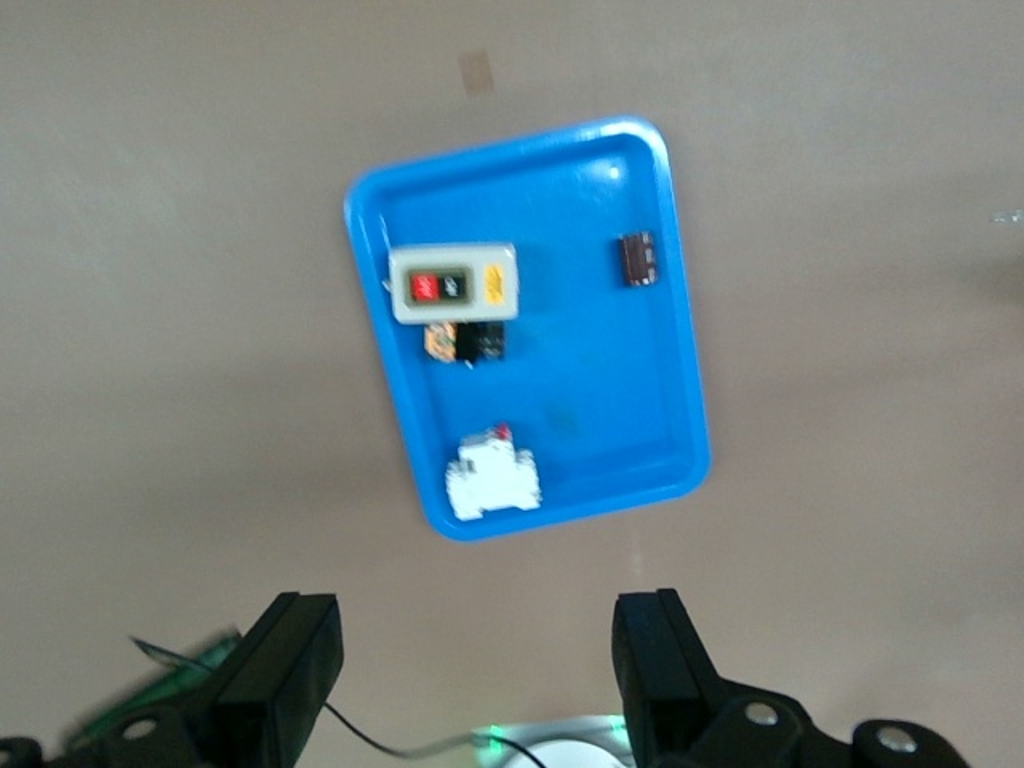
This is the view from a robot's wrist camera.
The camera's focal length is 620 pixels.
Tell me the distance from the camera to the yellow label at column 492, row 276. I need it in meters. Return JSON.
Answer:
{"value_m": 0.488}
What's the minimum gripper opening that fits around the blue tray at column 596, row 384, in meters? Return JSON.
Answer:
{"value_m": 0.262}
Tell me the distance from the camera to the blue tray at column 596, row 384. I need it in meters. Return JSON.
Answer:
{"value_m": 0.568}
